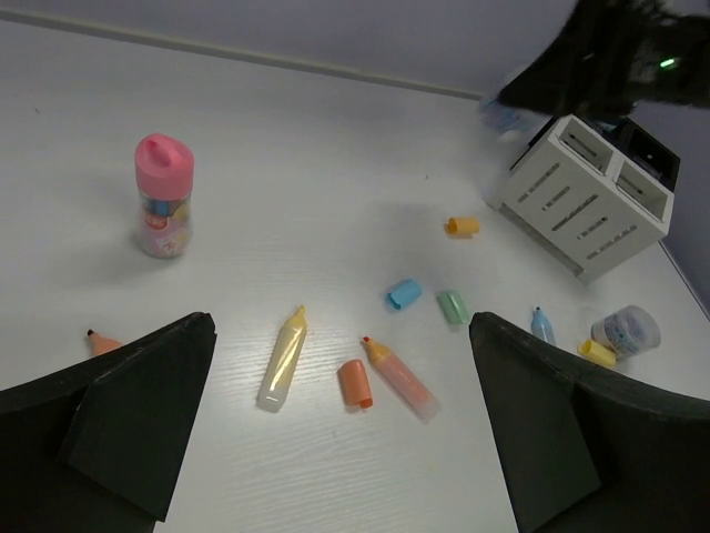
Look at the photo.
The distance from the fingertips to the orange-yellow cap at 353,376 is 26.6 cm.
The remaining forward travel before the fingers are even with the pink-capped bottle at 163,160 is 17.7 cm.
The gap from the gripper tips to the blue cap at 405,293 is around 33.1 cm.
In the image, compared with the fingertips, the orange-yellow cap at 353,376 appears lower.
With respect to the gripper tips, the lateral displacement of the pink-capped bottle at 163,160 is 13.4 cm to the left.
